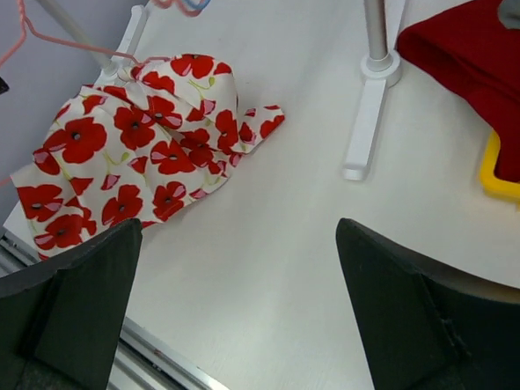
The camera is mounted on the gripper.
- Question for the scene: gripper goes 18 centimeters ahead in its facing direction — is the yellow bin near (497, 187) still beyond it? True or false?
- false
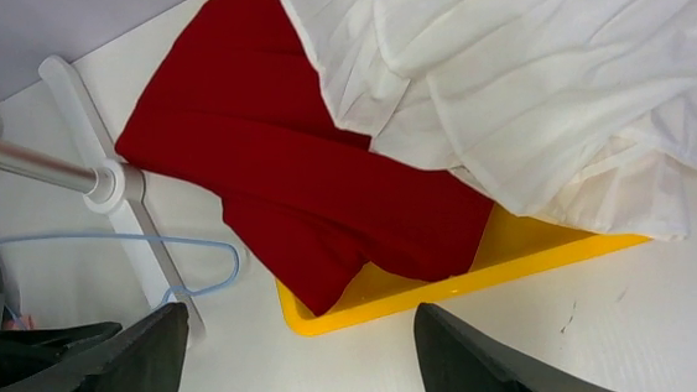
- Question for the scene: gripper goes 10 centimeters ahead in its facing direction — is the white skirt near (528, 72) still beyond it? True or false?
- true
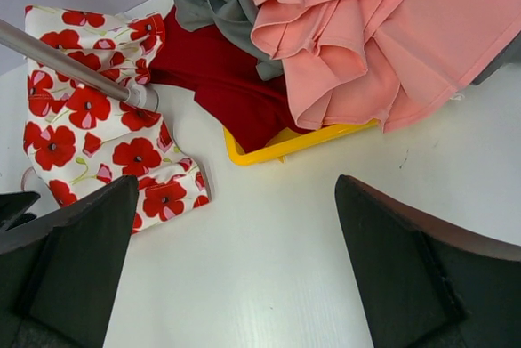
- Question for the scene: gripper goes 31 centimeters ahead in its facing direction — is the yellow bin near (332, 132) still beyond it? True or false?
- false
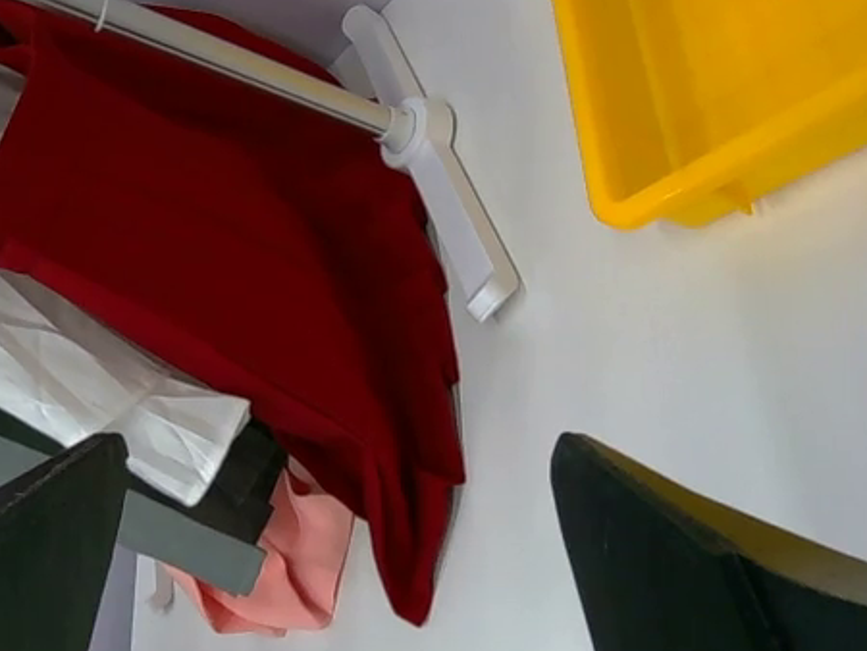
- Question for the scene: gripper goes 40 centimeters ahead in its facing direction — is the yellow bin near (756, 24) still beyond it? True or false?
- false
